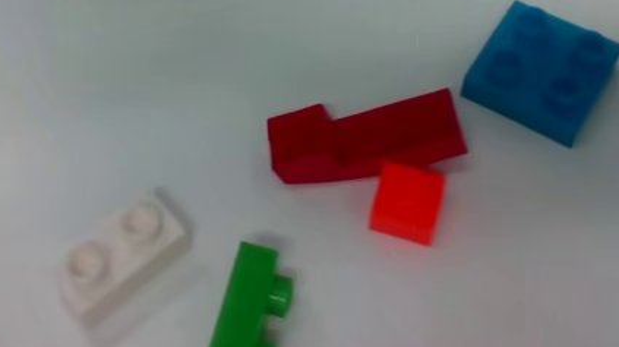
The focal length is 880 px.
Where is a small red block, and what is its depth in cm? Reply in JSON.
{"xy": [410, 201], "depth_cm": 21.6}
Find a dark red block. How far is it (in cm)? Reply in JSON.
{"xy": [362, 136], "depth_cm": 22.6}
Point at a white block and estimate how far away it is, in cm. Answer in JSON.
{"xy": [123, 254], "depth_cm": 21.6}
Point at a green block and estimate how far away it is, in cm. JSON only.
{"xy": [248, 338], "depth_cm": 19.2}
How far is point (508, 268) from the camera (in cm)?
21.3
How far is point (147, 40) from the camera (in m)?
0.26
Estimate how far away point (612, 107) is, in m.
0.24
